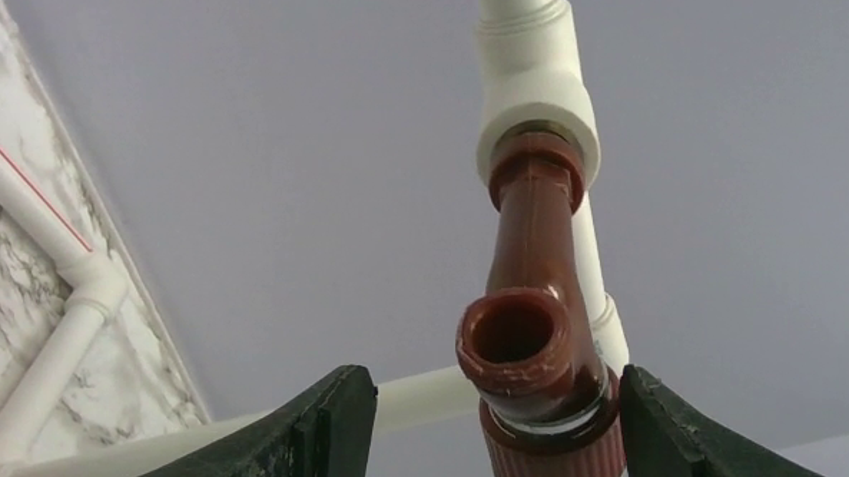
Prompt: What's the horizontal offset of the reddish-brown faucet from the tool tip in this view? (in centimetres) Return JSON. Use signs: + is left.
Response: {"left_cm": -0.8}

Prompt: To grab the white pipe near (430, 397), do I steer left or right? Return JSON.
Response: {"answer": "left"}

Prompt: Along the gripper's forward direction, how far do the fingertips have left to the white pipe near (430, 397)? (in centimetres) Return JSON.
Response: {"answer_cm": 7.6}

